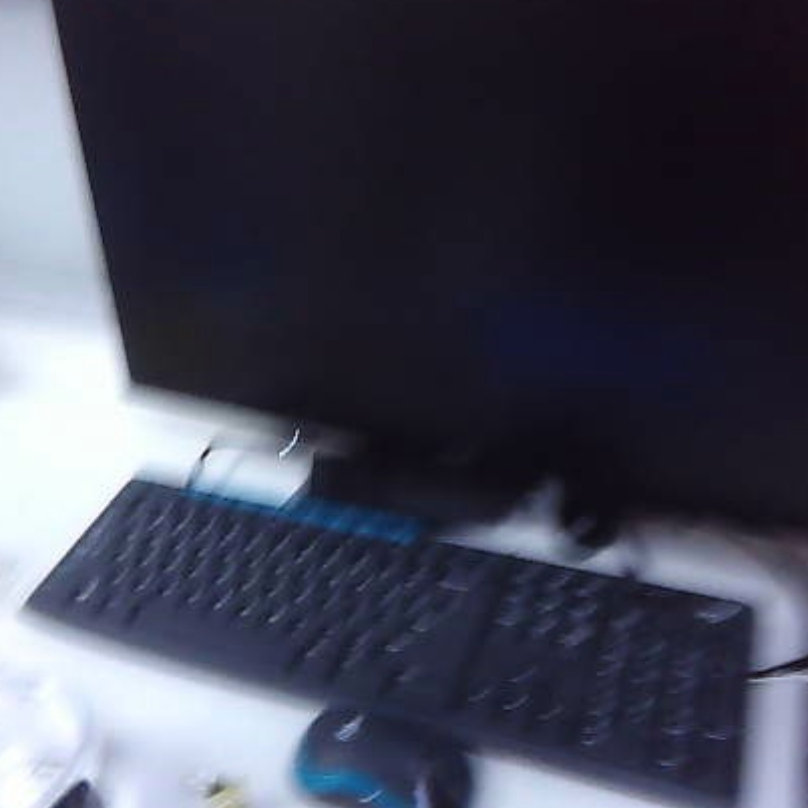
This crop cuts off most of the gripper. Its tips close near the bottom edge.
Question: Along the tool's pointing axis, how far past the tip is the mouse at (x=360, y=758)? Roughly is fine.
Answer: 0.24 meters

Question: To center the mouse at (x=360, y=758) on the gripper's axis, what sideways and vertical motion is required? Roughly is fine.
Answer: 0.01 meters to the right / 0.30 meters down

